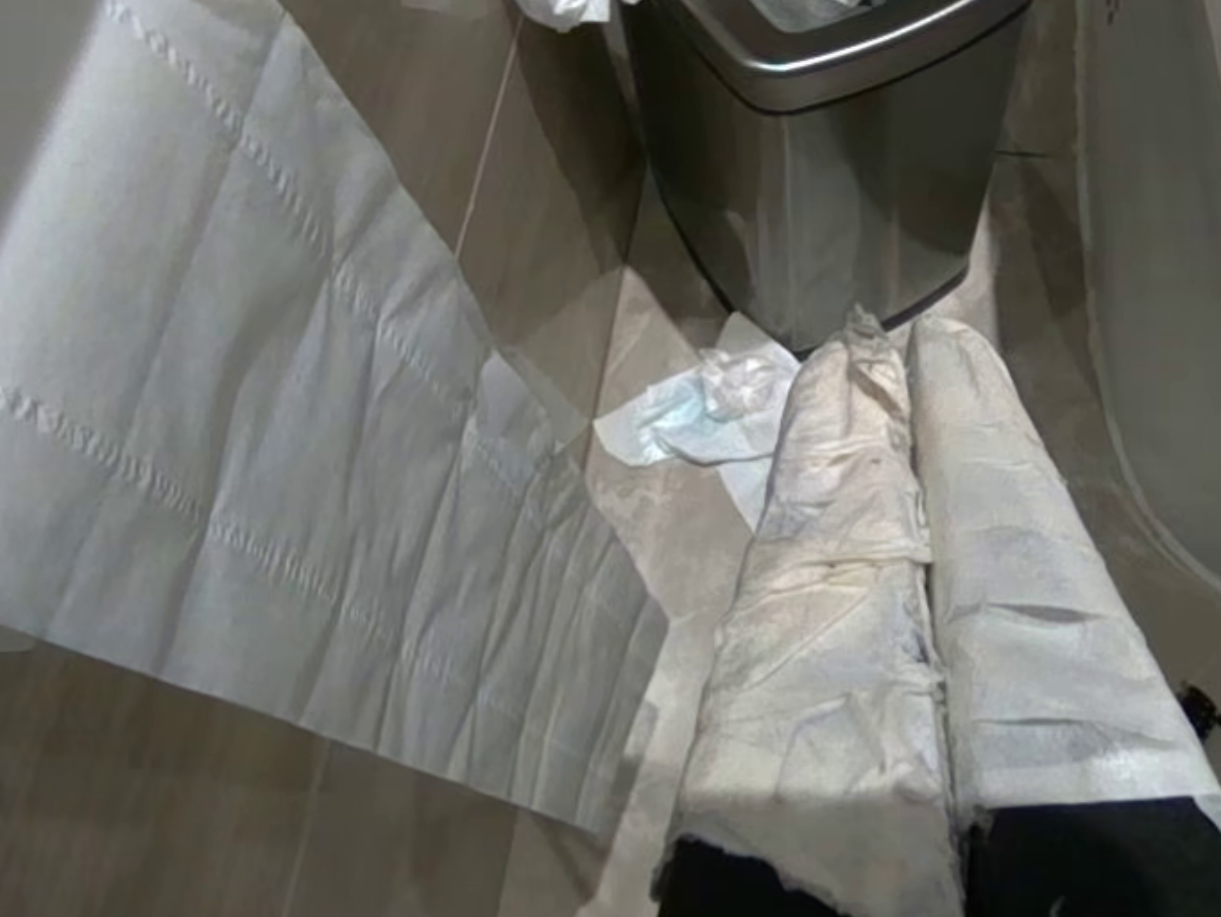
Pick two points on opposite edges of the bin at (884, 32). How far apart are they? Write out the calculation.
True size ~ 21.6 cm
Endpoints: (631, 72), (1025, 10)
Size in pixels = sqrt((1025 - 631)**2 + (72 - 10)**2) = 399 px
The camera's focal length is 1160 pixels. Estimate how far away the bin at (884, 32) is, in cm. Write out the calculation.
Depth = focal length * true size / size in pixels = 1160 * 21.6 / 399 = 62.8 cm
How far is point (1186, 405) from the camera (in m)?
0.69
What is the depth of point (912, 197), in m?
0.68
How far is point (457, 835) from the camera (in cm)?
60.2
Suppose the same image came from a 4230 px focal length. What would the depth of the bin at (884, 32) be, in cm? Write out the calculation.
Depth = focal length * true size / size in pixels = 4230 * 21.6 / 399 = 229.0 cm
